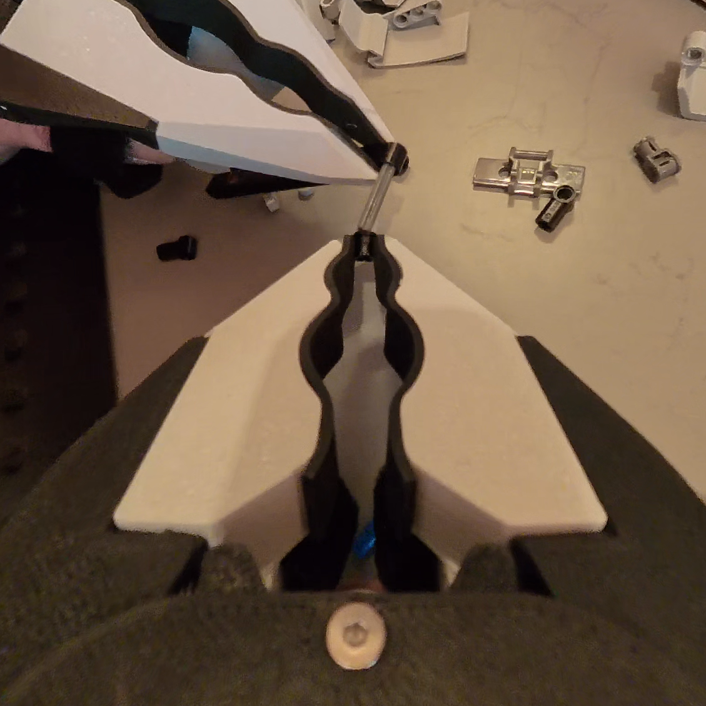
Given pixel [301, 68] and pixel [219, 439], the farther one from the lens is pixel [301, 68].
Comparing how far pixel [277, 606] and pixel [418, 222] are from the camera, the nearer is pixel [277, 606].
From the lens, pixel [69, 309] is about 20.2 cm away.
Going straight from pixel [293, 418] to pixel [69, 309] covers 16.3 cm.
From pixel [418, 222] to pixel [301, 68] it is 7.1 cm.
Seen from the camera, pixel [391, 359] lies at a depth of 11.3 cm.
